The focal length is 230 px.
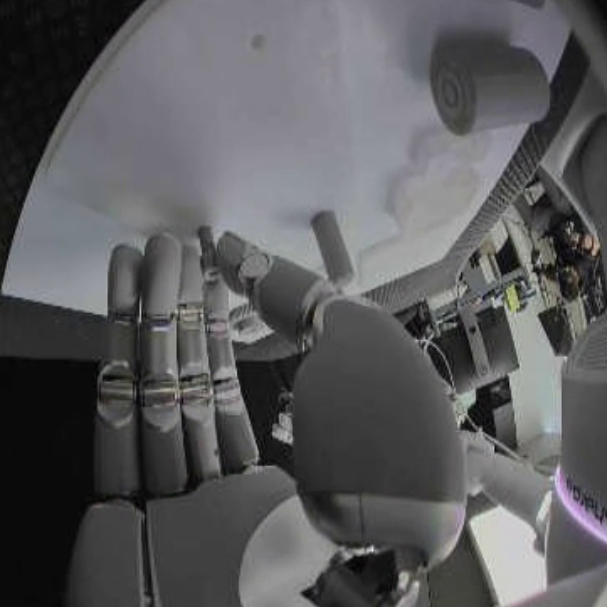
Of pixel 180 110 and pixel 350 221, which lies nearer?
pixel 180 110

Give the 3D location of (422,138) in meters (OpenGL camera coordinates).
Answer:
(0.077, 0.082, -0.122)

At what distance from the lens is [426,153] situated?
0.134 m

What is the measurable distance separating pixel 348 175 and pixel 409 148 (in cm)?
4.3

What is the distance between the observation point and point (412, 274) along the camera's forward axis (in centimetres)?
40.9

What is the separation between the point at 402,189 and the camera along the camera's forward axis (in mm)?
162

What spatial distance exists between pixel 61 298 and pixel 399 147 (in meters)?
0.250

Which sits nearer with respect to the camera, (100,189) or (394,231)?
(100,189)

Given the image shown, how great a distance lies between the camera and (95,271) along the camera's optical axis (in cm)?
10.7

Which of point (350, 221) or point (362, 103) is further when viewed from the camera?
point (350, 221)

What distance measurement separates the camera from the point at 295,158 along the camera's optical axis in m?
0.107

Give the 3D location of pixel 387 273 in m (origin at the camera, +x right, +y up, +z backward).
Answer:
(0.128, 0.038, -0.336)

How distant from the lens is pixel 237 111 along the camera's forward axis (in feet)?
0.247

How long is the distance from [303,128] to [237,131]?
1.17 inches

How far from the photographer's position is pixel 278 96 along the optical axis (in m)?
0.077

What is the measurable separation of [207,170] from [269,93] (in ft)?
0.128

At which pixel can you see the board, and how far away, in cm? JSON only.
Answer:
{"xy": [253, 123], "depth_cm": 8.3}

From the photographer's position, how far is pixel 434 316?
118.6 cm
